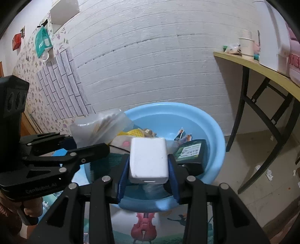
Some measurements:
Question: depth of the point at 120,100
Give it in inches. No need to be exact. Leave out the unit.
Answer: 29

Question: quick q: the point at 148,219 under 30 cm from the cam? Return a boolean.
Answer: true

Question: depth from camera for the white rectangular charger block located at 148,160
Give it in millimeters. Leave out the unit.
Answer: 104

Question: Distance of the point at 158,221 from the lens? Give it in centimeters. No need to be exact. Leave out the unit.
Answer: 15

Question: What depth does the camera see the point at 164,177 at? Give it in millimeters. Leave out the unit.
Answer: 96

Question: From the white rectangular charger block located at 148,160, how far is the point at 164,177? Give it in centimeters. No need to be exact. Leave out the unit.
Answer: 2

